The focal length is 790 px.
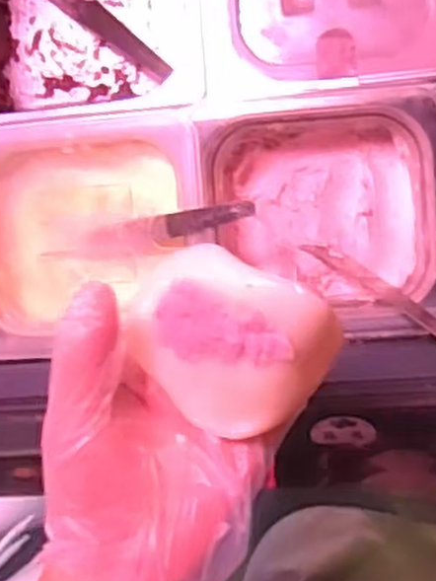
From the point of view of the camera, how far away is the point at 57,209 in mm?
571

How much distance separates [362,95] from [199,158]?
0.377 feet

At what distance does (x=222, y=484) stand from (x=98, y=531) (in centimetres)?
5.7

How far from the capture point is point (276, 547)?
0.729m

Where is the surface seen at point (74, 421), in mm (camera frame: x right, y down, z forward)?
(-60, 54, 340)

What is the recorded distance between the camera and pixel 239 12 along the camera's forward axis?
1.692ft

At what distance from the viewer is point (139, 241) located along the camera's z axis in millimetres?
539

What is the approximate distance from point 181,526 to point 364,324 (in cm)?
22.4

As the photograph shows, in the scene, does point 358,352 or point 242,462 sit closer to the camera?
point 242,462

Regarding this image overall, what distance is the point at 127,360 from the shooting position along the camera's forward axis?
1.237ft

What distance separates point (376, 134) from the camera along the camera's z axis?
55.8 cm

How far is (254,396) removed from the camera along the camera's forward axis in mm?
355

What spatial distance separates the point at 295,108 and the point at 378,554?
0.392 meters

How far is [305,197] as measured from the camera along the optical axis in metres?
0.565

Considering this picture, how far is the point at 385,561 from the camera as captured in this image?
0.686 m

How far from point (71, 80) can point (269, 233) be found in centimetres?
21.3

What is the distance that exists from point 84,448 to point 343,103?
28.6 centimetres

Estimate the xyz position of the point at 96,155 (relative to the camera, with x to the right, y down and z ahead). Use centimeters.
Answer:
(-8.5, -9.5, 54.9)

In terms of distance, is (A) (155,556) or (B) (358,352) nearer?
(A) (155,556)

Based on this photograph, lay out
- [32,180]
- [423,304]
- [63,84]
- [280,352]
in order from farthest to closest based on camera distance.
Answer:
[63,84]
[32,180]
[423,304]
[280,352]

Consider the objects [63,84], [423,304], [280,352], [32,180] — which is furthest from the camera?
[63,84]

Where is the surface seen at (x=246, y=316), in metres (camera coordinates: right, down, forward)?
(0.012, 0.010, 0.338)

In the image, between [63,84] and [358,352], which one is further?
[63,84]
